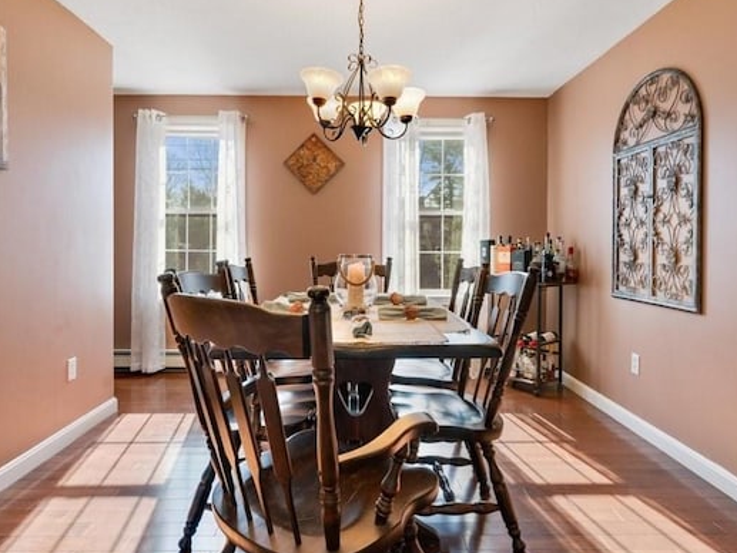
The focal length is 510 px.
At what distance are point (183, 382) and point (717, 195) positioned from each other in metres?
3.68

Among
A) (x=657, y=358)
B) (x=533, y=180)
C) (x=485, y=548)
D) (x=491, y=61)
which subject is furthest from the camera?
(x=533, y=180)

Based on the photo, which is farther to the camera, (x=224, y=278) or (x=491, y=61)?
(x=491, y=61)

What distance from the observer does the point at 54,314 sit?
106 inches

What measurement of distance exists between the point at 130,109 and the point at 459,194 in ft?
9.67

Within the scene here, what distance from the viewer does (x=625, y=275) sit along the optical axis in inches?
126

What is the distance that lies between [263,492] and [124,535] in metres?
1.25

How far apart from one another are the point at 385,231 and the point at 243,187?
1.26 metres

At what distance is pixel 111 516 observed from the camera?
207 centimetres

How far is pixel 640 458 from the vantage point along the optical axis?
2676 mm

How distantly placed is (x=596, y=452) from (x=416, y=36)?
8.61 feet

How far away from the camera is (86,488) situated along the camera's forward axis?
7.55 ft

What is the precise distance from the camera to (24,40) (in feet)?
7.88

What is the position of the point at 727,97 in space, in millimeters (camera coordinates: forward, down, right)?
(2312, -822, 1646)

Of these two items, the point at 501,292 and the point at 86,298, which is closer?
the point at 501,292

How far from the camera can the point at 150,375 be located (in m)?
4.19

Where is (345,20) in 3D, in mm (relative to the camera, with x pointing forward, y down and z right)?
(2878, -1493, -134)

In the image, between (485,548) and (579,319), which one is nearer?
(485,548)

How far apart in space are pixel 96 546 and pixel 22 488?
70cm

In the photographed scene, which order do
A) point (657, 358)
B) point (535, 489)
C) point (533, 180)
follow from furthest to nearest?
1. point (533, 180)
2. point (657, 358)
3. point (535, 489)

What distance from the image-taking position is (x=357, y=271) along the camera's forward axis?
214cm

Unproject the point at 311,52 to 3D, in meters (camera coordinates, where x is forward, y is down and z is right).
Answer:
(3.34, -1.52, -0.39)

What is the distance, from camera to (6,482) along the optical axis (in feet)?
7.51
